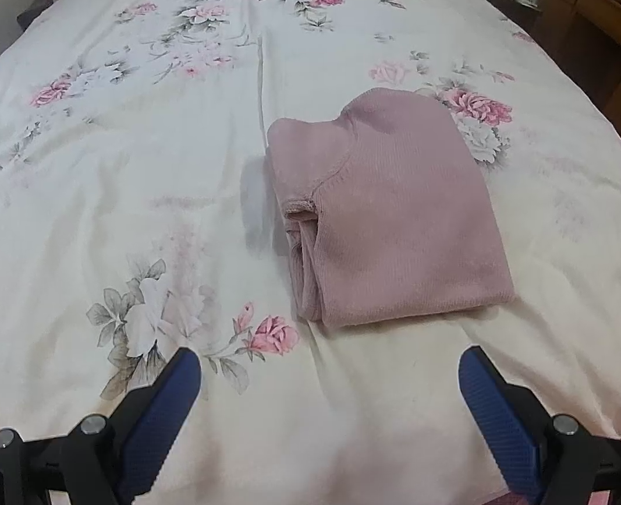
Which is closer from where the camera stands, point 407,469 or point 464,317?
point 407,469

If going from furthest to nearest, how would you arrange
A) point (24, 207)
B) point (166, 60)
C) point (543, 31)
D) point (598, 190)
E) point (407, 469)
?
1. point (543, 31)
2. point (166, 60)
3. point (598, 190)
4. point (24, 207)
5. point (407, 469)

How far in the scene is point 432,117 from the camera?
383 millimetres

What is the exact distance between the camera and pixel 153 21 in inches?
28.14

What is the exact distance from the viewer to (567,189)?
448 millimetres

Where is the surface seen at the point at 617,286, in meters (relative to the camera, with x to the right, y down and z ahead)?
(0.417, 0.045, 0.352)

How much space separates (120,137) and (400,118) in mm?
409

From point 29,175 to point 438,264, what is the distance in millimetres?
585

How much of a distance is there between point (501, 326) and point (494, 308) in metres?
0.02

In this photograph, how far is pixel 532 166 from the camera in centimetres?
47.1

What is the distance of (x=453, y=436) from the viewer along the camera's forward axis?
275 mm

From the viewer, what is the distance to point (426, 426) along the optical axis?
11.06 inches

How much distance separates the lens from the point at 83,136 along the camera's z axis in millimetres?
475

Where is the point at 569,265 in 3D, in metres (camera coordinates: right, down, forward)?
(0.330, 0.016, 0.370)

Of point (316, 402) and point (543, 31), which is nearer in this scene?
point (316, 402)

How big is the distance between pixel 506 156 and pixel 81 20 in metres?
1.15

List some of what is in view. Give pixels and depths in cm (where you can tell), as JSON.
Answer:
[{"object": "wooden desk", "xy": [613, 22]}, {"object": "bed", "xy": [37, 202], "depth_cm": 39.6}, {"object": "folded pink sweater", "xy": [386, 208], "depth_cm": 33.7}]

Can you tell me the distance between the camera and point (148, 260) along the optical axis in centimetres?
35.7
